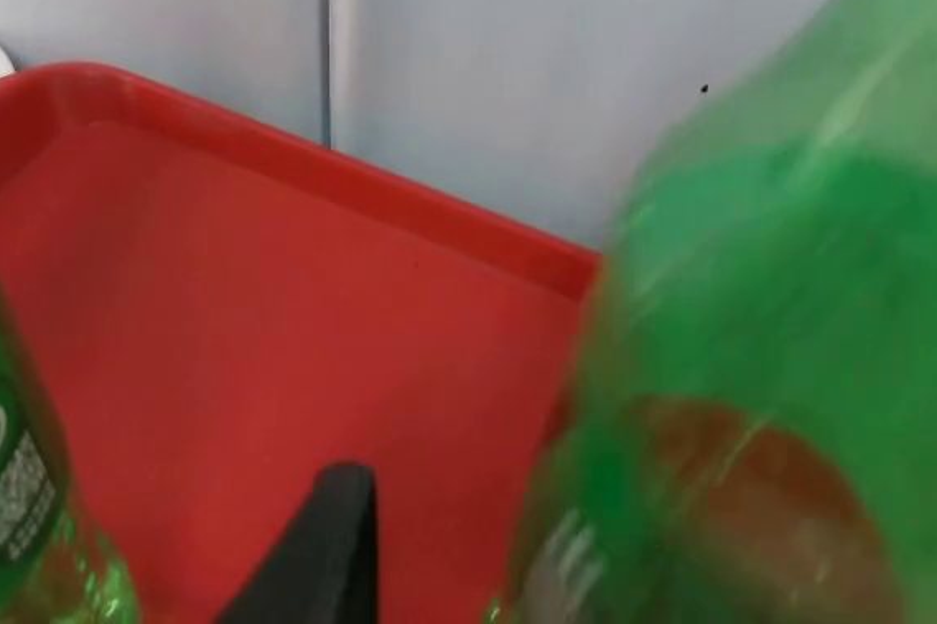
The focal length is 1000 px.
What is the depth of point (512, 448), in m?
0.280
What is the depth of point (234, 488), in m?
0.267
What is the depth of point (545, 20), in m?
0.251
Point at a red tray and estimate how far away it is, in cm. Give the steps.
Location: (251, 310)
Edge pixels: (141, 591), (283, 134)
Size in pixels = √((283 - 141)² + (591 - 134)²) = 479 px
True size ≈ 14.3 cm
Distance from the camera = focal length · true size / size in pixels = 1000 · 14.3 / 479 = 29.9 cm
